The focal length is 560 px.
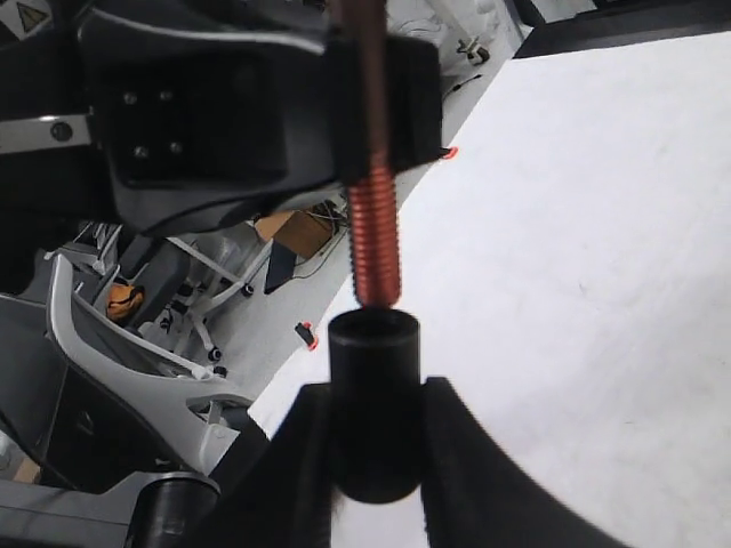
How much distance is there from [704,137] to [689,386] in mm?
218

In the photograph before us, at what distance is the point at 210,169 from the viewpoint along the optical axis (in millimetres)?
126

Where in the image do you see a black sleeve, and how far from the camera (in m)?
(376, 389), 0.097 m

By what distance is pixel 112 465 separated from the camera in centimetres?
120.8

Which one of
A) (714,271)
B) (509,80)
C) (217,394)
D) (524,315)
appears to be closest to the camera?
(714,271)

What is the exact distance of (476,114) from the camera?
0.750 metres

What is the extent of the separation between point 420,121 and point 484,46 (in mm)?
2903

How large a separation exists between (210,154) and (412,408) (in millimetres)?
70

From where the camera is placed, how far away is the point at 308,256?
289.4 centimetres

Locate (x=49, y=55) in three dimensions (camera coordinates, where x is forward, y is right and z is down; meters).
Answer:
(0.137, -0.077, -0.047)

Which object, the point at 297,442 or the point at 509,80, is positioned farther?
the point at 509,80

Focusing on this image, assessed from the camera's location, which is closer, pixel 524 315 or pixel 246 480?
pixel 246 480

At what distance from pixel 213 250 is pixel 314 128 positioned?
3.497 m

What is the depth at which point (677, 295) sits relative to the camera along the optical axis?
1.322 feet

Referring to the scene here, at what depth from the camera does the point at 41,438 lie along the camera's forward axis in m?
1.137

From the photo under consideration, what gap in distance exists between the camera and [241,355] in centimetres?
273.9

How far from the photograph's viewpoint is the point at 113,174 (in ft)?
0.445

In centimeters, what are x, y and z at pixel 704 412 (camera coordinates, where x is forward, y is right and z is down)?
(34.7, 20.6, 10.0)
